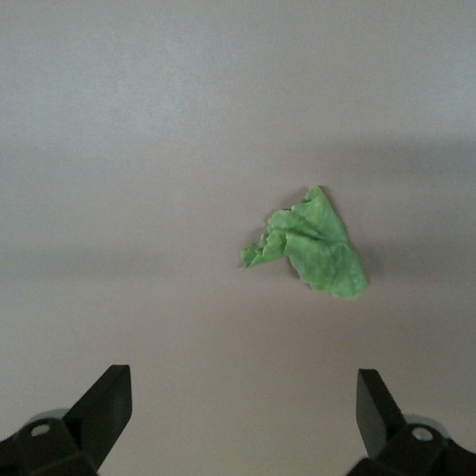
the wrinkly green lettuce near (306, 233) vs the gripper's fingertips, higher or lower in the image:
higher
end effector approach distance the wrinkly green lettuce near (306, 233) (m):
0.191
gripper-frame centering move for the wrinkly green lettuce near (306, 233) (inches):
1.7 right, 2.1 up
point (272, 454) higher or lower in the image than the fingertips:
lower
